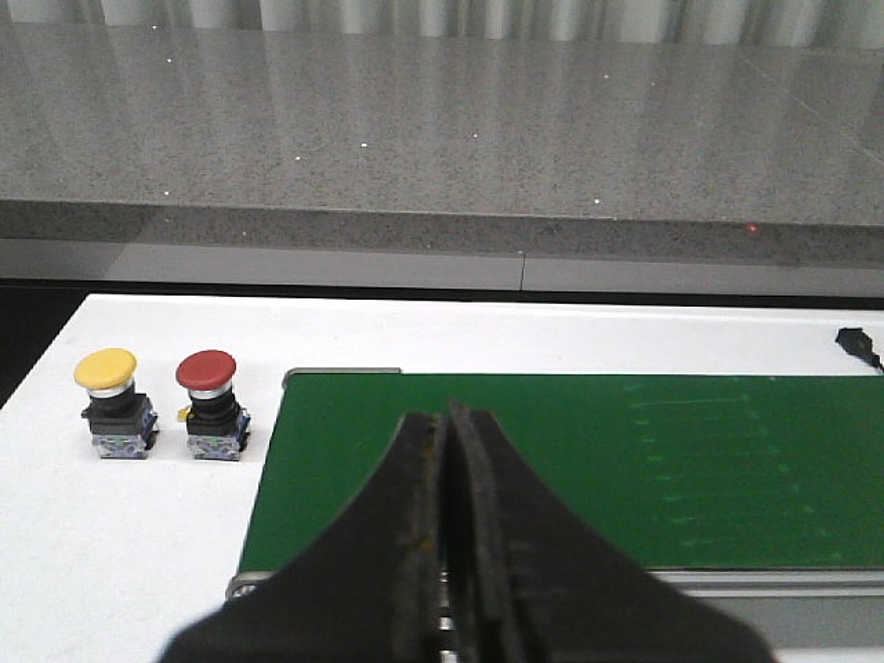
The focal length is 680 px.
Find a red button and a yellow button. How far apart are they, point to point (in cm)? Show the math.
Red button: at (207, 369), depth ≈ 45.5 cm
Yellow button: at (105, 369), depth ≈ 45.1 cm
Offset in the image plane ≈ 6.6 cm
Depth offset = 45.5 - 45.1 = 0.4 cm
Distance = √(offset in the image plane² + depth offset²) = √(6.6² + 0.4²) = 6.6 cm
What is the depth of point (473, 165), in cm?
69.1
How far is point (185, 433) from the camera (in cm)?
51.0
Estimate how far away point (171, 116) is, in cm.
78.8
